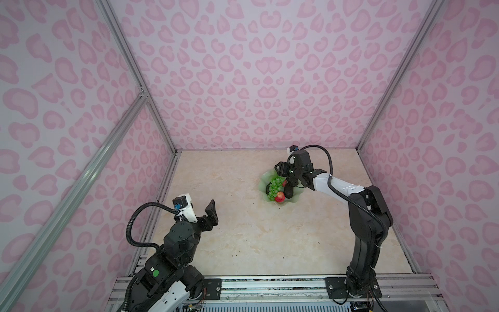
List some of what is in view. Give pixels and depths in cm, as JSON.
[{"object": "red apple", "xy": [280, 197], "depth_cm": 96.1}, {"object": "dark avocado", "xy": [288, 191], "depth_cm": 96.8}]
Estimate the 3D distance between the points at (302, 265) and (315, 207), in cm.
28.4
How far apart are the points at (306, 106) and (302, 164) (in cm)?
43.4
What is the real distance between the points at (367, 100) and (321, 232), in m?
0.716
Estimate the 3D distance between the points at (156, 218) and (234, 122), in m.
0.647
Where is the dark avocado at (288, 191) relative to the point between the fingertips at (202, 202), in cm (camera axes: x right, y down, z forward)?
35.3, -0.6, 27.2
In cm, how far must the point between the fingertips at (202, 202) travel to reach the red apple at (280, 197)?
41.0
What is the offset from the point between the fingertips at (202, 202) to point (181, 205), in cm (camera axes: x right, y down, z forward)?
-2.1, -2.0, -13.9
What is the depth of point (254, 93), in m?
0.990
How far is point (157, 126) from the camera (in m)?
1.093
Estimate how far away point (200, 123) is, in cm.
112.2
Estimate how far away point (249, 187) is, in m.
1.053
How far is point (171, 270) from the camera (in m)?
0.486
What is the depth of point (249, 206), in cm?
98.2
